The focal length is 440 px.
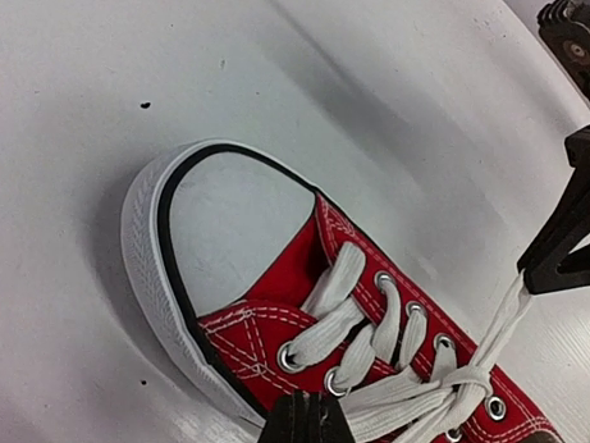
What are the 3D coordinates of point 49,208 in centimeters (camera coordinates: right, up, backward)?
(-9.2, 0.4, -14.6)

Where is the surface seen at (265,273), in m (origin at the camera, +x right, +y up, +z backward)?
(-0.009, -0.016, -0.132)

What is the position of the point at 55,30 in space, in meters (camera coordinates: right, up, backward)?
(-0.115, 0.088, -0.171)

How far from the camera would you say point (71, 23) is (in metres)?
0.18

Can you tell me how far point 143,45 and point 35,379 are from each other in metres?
0.16

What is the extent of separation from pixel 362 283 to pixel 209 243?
0.06 metres

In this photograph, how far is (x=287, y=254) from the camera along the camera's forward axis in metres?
0.14

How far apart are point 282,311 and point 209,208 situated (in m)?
0.04

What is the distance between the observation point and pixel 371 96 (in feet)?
0.86

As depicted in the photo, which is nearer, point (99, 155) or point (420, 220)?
point (99, 155)

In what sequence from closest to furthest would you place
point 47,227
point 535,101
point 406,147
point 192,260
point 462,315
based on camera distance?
point 192,260
point 47,227
point 462,315
point 406,147
point 535,101

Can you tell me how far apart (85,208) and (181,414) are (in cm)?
8.4

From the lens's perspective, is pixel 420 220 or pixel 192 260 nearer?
pixel 192 260

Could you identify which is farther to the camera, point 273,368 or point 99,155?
point 99,155

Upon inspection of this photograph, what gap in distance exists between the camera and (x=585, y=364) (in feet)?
0.91

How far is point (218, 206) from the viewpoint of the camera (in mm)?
130

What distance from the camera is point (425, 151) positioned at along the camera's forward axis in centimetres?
26.8

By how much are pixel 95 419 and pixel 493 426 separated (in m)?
0.14

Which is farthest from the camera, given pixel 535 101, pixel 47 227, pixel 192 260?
pixel 535 101

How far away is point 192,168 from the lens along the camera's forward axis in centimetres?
13.0

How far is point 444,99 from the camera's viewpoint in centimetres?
30.6

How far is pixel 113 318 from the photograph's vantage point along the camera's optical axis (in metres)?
0.14

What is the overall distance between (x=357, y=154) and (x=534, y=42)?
44.6 cm
